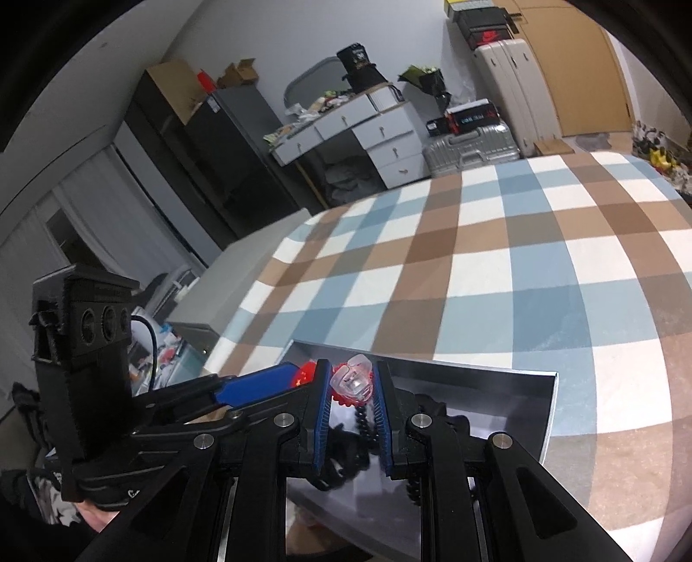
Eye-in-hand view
1. What distance is the surface at column 302, row 201 from the camera at? A rough figure will do. Reply in plain English.
1.9 m, roughly.
2. Which of the two, the surface at column 405, row 111 or the surface at column 348, row 340, is further from the camera? Reply in plain English.
The surface at column 405, row 111, by depth.
3. Could you work out the distance between the surface at column 172, row 286 and the surface at column 302, row 201? A rough figure will do. Reply in plain English.
Looks like 1.1 m.
4. How far back from the lens is the surface at column 188, row 223? A rough figure will do. Reply in plain English.
Around 2.5 m.
5. Straight-line distance, the surface at column 188, row 223 to the surface at column 428, row 76? A rough figure will do. Reply in plain English.
~2.7 m
6. Using depth, how far is the surface at column 405, row 111 from the surface at column 348, row 340? A rough figure will do. Reply in plain English.
Best guess: 1.5 m.
7. Work out how far the surface at column 428, row 76 is from the camera's viewpoint. A rough figure will do. Reply in plain English.
Somewhere near 1.1 m.
